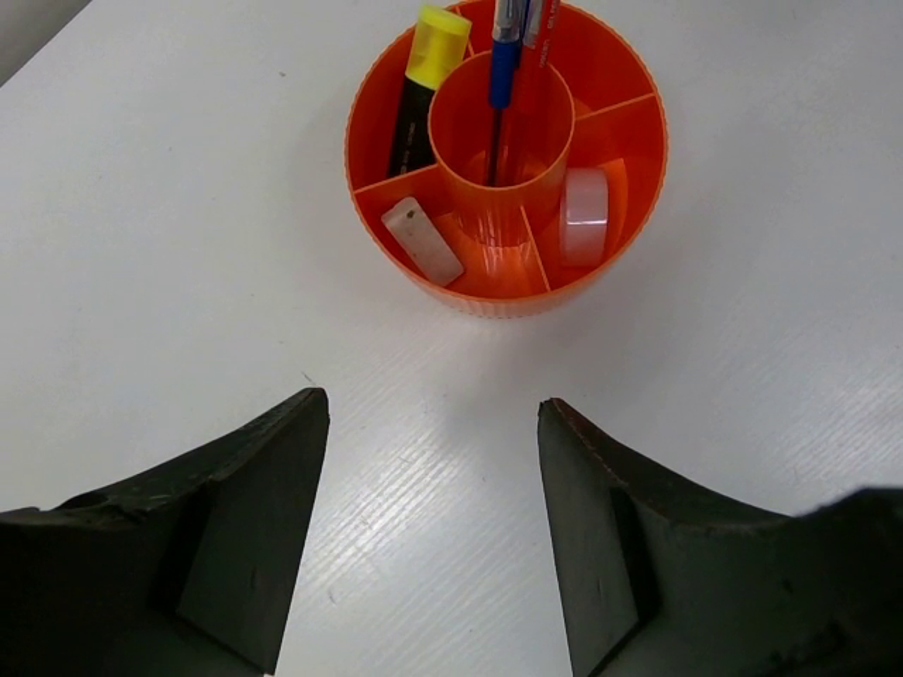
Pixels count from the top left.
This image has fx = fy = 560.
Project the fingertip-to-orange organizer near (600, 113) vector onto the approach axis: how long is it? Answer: It's 0.161 m.
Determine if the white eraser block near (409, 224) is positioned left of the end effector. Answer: yes
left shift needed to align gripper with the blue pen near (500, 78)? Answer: no
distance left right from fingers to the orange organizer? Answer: Best guess: 0.073 m right.
